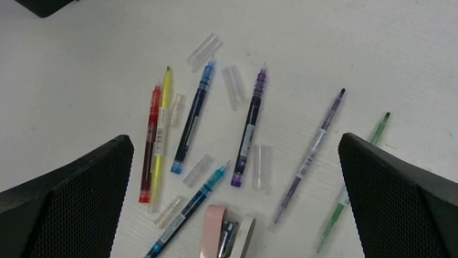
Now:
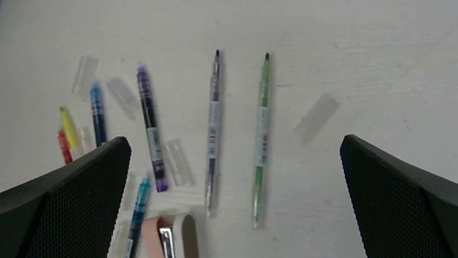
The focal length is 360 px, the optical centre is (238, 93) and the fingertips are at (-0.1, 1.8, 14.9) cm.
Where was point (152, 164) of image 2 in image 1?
[238, 157]
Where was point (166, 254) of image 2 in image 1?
[222, 245]
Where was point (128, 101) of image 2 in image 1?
[238, 91]
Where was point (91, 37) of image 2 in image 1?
[227, 21]
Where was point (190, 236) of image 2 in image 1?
[248, 239]
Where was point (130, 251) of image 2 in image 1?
[177, 226]
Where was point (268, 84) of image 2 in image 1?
[378, 139]
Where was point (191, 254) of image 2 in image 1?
[242, 257]
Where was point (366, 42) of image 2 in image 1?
out of view
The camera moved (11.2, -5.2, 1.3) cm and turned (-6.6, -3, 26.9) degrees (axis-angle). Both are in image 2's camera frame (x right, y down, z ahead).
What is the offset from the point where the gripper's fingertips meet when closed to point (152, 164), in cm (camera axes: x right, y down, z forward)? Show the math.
Same point in image 1: (238, 157)
Lens distortion: small
With the camera's turn undone = (238, 157) rotated by (6.6, 3, -26.9) degrees = (275, 105)
Disparity in x = 275 - 152 = 123 px
Pixels from centre = 275 - 238 = 37 px
Depth = (focal length · move right - pixels from centre · move ahead) / disparity = (360 · 11.2 - 37 · 1.3) / 123 = (4032 - 48.1) / 123 = 3983.9 / 123 = 32.4 cm
Right of the camera = (x - centre x) · depth / focal length = (152 - 238) · 32.4 / 360 = -7.7 cm
Down from the camera = (y - centre y) · depth / focal length = (164 - 93) · 32.4 / 360 = 6.4 cm
From the fingertips = (right, down, depth) - fingertips = (-7.7, 6.4, 32.4) - (-0.1, 1.8, 14.9) = (-7.6, 4.6, 17.5) cm
Would closing now pinch that exact spot? no
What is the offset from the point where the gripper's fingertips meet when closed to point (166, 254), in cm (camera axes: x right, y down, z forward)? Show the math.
Same point in image 1: (222, 245)
Lens distortion: small
With the camera's turn undone = (222, 245) rotated by (6.6, 3, -26.9) degrees = (299, 187)
Disparity in x = 299 - 166 = 133 px
Pixels from centre = 299 - 238 = 61 px
Depth = (focal length · move right - pixels from centre · move ahead) / disparity = (360 · 11.2 - 61 · 1.3) / 133 = (4032 - 79.3) / 133 = 3952.7 / 133 = 29.7 cm
Right of the camera = (x - centre x) · depth / focal length = (166 - 238) · 29.7 / 360 = -5.9 cm
Down from the camera = (y - centre y) · depth / focal length = (254 - 93) · 29.7 / 360 = 13.3 cm
From the fingertips = (right, down, depth) - fingertips = (-5.9, 13.3, 29.7) - (-0.1, 1.8, 14.9) = (-5.8, 11.5, 14.8) cm
Would closing now pinch that exact spot? no
